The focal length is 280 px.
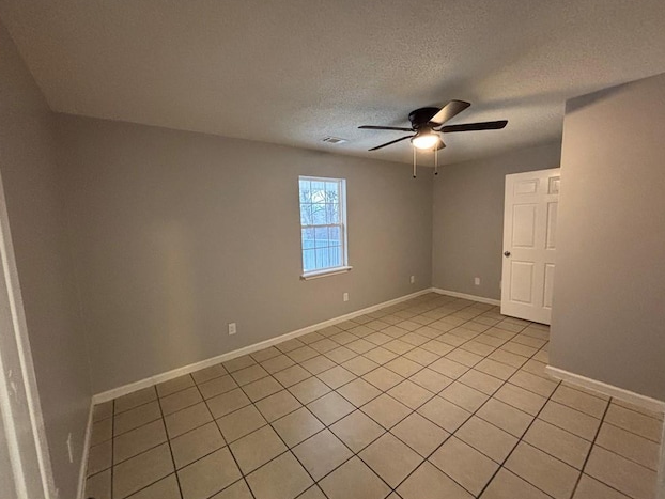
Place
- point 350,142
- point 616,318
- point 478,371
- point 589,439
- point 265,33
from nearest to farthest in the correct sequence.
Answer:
point 265,33, point 589,439, point 616,318, point 478,371, point 350,142

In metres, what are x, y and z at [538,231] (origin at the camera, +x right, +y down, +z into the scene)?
(2.64, -0.23, 3.60)

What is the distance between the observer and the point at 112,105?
2.04 m

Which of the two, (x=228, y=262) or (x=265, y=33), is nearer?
(x=265, y=33)

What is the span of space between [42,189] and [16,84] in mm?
528

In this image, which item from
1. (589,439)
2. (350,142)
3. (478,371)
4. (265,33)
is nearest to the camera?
(265,33)

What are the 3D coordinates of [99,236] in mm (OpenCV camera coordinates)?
(-1871, -102, 2269)

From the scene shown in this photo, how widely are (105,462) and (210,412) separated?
632 millimetres

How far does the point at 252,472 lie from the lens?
1646mm

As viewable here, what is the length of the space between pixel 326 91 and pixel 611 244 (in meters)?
2.41

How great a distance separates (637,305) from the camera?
6.76ft

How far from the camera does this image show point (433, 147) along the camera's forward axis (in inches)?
101

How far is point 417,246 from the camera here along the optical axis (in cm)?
499

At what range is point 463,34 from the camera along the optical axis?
54.4 inches

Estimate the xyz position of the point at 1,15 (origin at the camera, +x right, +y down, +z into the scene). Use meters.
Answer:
(-1.35, -0.95, 1.15)

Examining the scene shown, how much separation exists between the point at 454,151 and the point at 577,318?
8.10 feet

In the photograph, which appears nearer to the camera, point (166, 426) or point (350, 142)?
point (166, 426)

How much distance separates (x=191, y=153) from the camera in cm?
265

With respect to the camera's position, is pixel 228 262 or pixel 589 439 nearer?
pixel 589 439

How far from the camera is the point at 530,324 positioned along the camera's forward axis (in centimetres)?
369

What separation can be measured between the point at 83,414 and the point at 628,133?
431cm

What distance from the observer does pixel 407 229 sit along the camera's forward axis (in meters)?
4.79

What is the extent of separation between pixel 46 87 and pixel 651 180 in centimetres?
401
